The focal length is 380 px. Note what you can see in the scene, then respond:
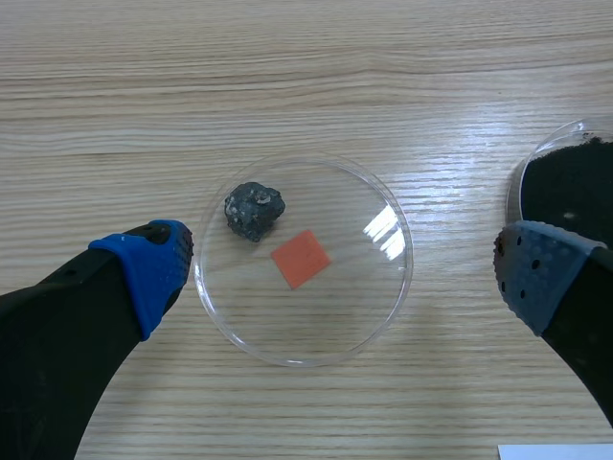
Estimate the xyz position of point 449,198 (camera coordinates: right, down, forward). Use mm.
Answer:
(64, -18, 173)

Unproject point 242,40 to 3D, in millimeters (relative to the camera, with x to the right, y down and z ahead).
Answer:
(-36, -105, 201)

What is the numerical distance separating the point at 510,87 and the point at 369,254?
113 millimetres

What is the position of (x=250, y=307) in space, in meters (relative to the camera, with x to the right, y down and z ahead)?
(-0.026, 0.030, 0.163)

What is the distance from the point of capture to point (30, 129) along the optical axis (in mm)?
191

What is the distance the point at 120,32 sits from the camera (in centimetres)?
20.6

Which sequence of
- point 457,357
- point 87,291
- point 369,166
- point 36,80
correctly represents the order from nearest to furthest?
point 87,291
point 457,357
point 369,166
point 36,80

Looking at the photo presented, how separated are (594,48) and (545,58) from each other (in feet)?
0.08

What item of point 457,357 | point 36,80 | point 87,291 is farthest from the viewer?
point 36,80

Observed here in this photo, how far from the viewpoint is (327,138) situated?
184 mm

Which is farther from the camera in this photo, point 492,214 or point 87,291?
point 492,214

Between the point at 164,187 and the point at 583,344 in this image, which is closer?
the point at 583,344

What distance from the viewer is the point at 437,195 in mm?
174

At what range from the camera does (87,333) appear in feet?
0.25

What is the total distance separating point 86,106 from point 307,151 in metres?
0.12

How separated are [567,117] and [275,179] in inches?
5.72

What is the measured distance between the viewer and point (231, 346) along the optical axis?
0.16 meters

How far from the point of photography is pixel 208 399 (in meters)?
0.15

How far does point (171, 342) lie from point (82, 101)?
13.5 cm

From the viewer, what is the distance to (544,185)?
17.1 cm

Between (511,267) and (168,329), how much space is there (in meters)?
0.14

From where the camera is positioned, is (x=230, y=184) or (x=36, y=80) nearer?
(x=230, y=184)

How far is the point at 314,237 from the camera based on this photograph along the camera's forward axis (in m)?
0.17
